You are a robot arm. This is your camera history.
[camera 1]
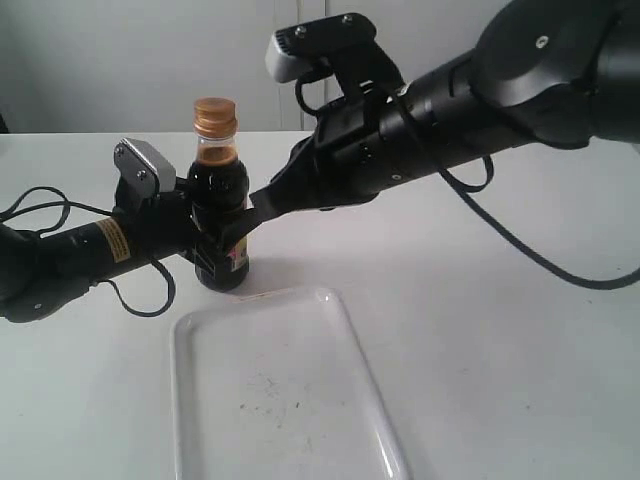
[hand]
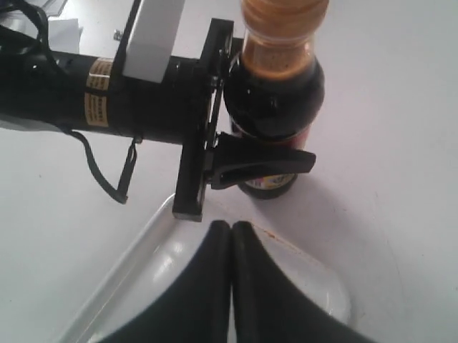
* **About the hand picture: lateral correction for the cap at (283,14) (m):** right by 0.025
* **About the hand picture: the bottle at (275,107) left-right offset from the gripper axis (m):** right by 0.030
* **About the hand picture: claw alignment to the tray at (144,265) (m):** left by 0.076; down by 0.141
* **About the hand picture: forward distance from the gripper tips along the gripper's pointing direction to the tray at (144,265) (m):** 0.176
